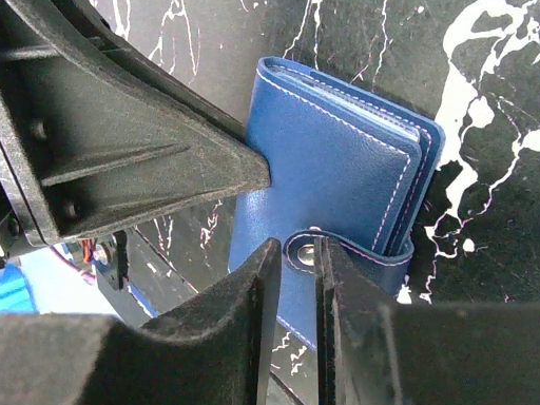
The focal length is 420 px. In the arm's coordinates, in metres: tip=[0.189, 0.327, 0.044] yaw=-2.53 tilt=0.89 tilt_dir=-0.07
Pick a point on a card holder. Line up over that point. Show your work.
Card holder: pixel (352, 158)
Where the gripper would land: (312, 236)
Offset right in the image ≈ 0.016 m
Offset up in the image ≈ 0.033 m
Image right, in the arm's axes = (cos(yaw), sin(yaw)) = (cos(-2.53), sin(-2.53)) = (-0.819, -0.574)
Image up, in the arm's axes = (-sin(yaw), cos(yaw)) = (0.574, -0.819)
Move = offset right × image right + offset up × image up = 0.016 × (-0.819, -0.574) + 0.033 × (0.574, -0.819) = (0.006, -0.036) m
Target = tip + move = (0.189, 0.327) + (0.006, -0.036) = (0.195, 0.291) m
Distance to move = √(0.006² + (-0.036)²) = 0.036 m
Already lined up (within 0.02 m)? 0.036 ≥ 0.02, so no
